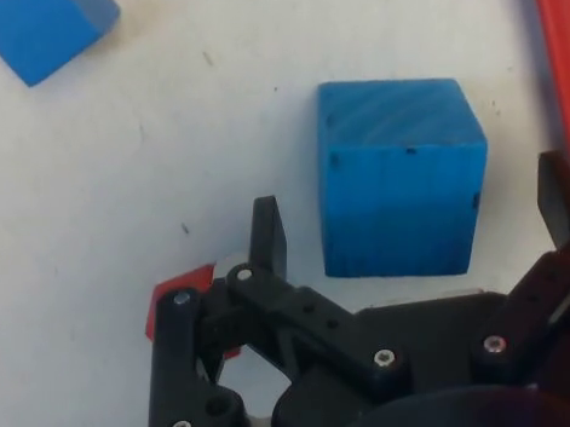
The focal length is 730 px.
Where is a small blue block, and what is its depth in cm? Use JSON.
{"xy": [402, 144], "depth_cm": 22.2}
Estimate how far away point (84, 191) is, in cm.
28.4
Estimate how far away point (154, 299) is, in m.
0.313
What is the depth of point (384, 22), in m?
0.248
